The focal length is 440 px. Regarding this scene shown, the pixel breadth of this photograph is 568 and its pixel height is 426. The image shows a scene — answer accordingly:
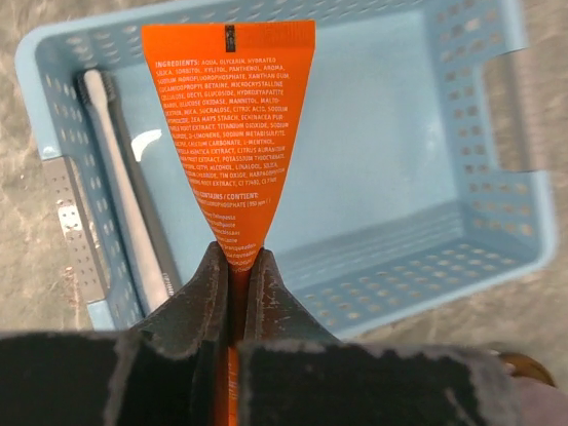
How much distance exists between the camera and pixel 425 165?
0.367 metres

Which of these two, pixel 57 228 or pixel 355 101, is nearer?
pixel 57 228

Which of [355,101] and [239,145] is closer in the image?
[239,145]

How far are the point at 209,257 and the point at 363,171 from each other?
247 mm

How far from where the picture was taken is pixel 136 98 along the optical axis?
0.305 meters

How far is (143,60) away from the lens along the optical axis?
0.295 metres

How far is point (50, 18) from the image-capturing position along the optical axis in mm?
288

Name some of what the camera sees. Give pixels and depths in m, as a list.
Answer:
- orange toothpaste (232,130): 0.109 m
- blue basket (490,160): 0.332 m

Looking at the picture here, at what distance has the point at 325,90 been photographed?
0.340 meters

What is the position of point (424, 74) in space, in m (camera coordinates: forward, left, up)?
(0.360, -0.113, 0.112)

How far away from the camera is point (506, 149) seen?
1.038ft

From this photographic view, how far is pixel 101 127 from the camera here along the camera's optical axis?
11.21 inches

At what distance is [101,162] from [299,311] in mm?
245

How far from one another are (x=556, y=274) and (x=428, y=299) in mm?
201

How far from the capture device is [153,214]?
31.2cm

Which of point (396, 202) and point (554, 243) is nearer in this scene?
point (554, 243)

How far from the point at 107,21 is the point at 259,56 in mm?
156

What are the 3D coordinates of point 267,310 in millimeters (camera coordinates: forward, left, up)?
(90, 3, -20)
